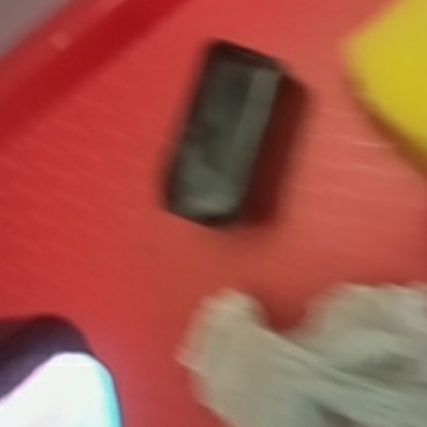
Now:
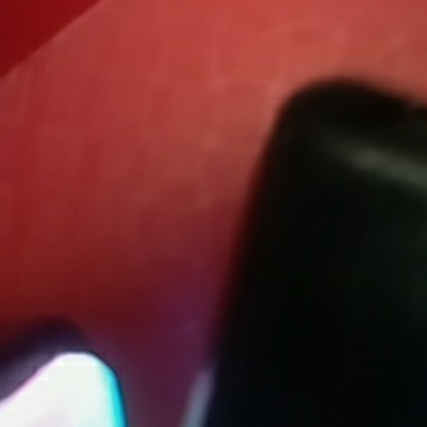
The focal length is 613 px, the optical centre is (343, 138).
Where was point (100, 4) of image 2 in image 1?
[172, 18]
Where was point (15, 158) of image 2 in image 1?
[135, 81]
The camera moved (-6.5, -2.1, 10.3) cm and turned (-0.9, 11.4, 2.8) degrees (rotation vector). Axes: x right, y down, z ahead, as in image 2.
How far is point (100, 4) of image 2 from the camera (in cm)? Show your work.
Match in image 1: (172, 18)
Lens distortion: small
With the camera's turn undone = (172, 18) rotated by (0.9, -11.4, -2.8) degrees = (23, 10)
Parallax in x = 23 − 100 = -77 px
Pixels from centre = 23 − 343 = -320 px
Depth = (focal length × move right − pixels from centre × move ahead) / parallax = (613 × (-6.5) − (-320) × 10.3) / (-77) = (-3984.5 − (-3296)) / (-77) = -688.5 / (-77) = 8.9 cm
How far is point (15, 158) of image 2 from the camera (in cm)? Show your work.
Match in image 1: (135, 81)
Lens distortion: too large to triangulate
Estimated depth ≈ 8.3 cm
